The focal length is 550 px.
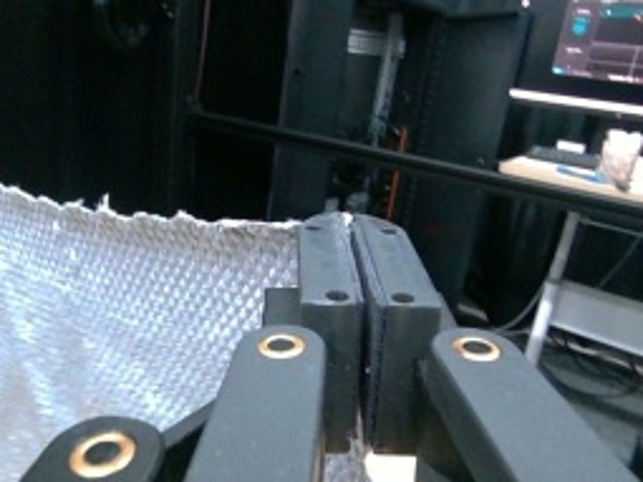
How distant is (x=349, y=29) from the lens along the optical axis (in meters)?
1.537

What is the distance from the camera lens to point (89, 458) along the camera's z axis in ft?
0.186

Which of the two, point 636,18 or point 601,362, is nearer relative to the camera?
point 636,18

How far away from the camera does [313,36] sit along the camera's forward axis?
1.578 metres

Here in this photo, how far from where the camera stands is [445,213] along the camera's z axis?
5.941ft

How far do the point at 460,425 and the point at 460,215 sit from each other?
5.507 ft

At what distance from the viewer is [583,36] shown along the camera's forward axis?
144.9 cm

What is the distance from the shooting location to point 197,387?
6.49 inches

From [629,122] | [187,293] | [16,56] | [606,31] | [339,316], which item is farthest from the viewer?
[629,122]

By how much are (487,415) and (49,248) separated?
0.161m

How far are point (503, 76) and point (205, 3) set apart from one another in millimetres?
833

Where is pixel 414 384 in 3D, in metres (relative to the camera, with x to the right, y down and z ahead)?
(0.014, 0.021, 0.082)

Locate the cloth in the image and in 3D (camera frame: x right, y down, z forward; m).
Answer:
[59,319], at (-0.088, 0.026, 0.179)

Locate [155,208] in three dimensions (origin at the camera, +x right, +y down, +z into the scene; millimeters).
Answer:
(-509, -100, 1657)

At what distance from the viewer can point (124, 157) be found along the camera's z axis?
154.9cm

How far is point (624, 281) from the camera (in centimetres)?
178.9

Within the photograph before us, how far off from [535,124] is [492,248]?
0.464 m

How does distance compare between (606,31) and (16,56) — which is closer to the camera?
(16,56)
